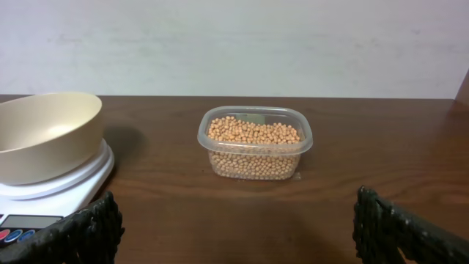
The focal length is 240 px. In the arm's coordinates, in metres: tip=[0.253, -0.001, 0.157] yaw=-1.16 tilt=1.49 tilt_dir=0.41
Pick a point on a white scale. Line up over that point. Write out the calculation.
White scale: at (66, 191)
Where the gripper would land: below the image
Gap right in the image ≈ -0.217 m
Gap up in the image ≈ 0.159 m
Image right, in the arm's axes = (cos(yaw), sin(yaw)) = (cos(-1.16), sin(-1.16)) = (0.399, -0.917)
Image up, in the arm's axes = (-sin(yaw), cos(yaw)) = (0.917, 0.399)
Move = gap right × image right + gap up × image up = -0.217 × (0.399, -0.917) + 0.159 × (0.917, 0.399) = (0.059, 0.262) m
Goal = tip + move = (0.253, -0.001) + (0.059, 0.262) = (0.312, 0.261) m
Distance to move = √(0.059² + 0.262²) = 0.269 m
Lined up to begin with (within 0.02 m)? 0.269 ≥ 0.02, so no
